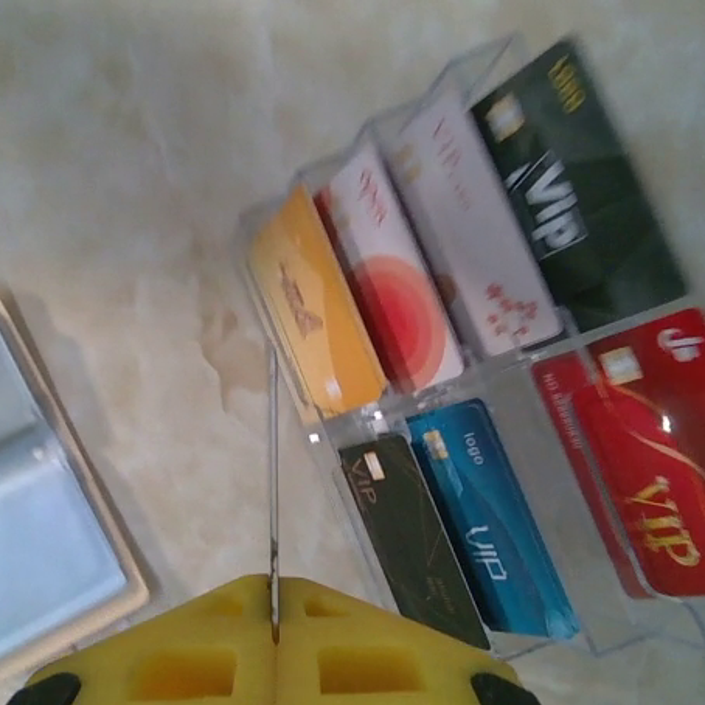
dist the black VIP card at column 562, row 162 to the thin credit card at column 513, row 578? A rough figure will do. Tell me briefly.
About 14 cm.
